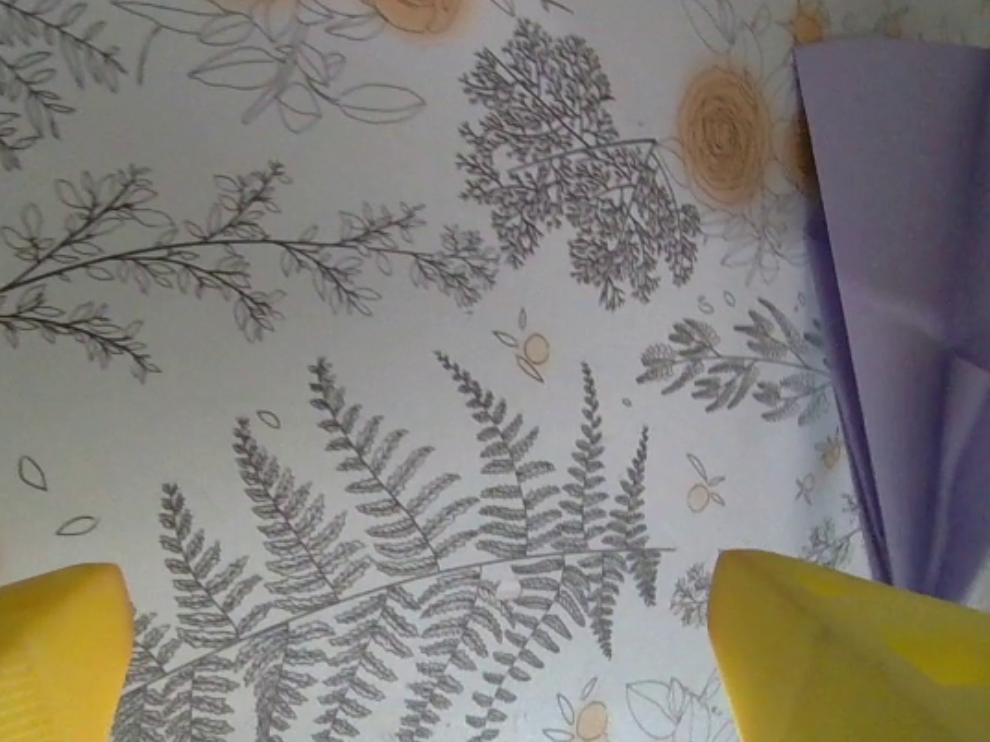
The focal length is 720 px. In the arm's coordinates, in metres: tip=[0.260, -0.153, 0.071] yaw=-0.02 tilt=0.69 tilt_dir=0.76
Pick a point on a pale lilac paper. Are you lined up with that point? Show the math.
Pale lilac paper: pixel (898, 111)
Going straight down, the gripper lands at: (270, 505)
Gap right in the picture ≈ 0.210 m
Gap up in the picture ≈ 0.105 m
Picture right, in the arm's axes = (cos(yaw), sin(yaw)) = (cos(-0.02), sin(-0.02)) = (1.000, -0.020)
Picture up, in the arm's axes = (-sin(yaw), cos(yaw)) = (0.020, 1.000)
Move = gap right * picture right + gap up * picture up = 0.210 * (1.000, -0.020) + 0.105 * (0.020, 1.000) = (0.212, 0.101) m
New position = tip + move = (0.260, -0.153) + (0.212, 0.101) = (0.472, -0.052) m
Length of the move = sqrt(0.212^2 + 0.101^2) = 0.235 m
Lined up (within 0.02 m)? 0.235 >= 0.02, so no
